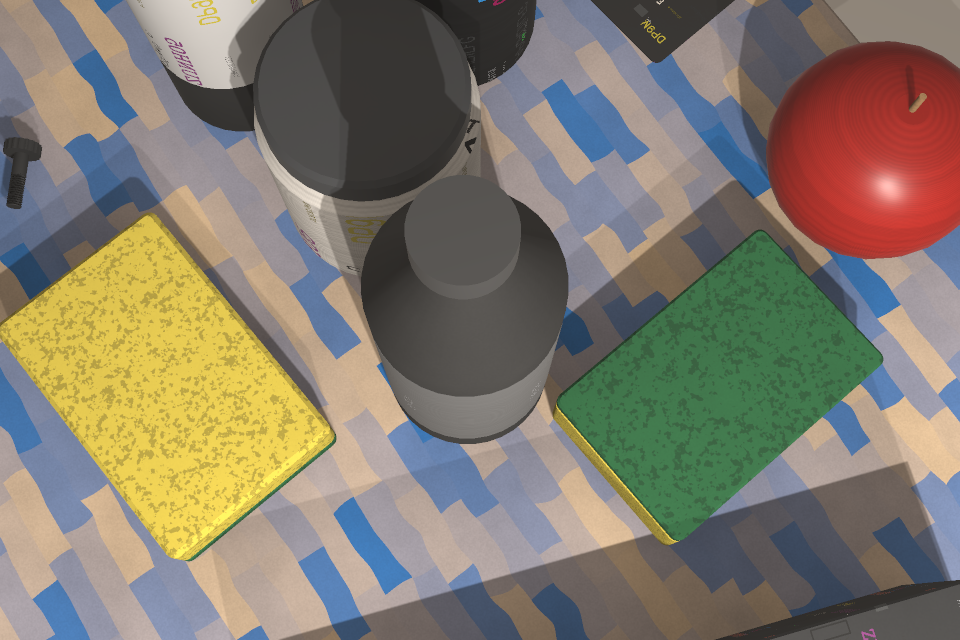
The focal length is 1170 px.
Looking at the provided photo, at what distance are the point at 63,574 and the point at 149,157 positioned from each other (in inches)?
6.63

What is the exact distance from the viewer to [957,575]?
1.441 ft

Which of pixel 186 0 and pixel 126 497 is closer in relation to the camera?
pixel 186 0

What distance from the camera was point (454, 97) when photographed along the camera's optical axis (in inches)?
15.01

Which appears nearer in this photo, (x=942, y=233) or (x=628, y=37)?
(x=942, y=233)

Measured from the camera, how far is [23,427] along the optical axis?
1.485 ft

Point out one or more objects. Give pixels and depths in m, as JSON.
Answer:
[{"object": "sponge", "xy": [166, 387], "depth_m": 0.432}, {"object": "bolt", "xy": [19, 166], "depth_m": 0.469}]

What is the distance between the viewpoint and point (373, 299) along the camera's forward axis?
34.0cm

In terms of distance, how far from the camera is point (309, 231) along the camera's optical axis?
0.43 m

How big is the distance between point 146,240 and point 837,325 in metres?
0.26

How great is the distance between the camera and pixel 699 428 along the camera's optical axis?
16.58 inches

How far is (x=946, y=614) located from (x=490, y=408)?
16.0cm

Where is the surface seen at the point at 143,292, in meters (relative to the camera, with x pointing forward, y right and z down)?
(0.441, -0.127, -0.010)

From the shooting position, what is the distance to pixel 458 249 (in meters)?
0.30

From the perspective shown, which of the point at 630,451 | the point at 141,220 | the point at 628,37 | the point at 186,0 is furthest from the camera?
the point at 628,37

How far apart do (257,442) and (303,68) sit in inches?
5.36

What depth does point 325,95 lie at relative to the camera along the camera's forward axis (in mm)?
381

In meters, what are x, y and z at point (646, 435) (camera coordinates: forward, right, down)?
(0.420, 0.060, 0.041)
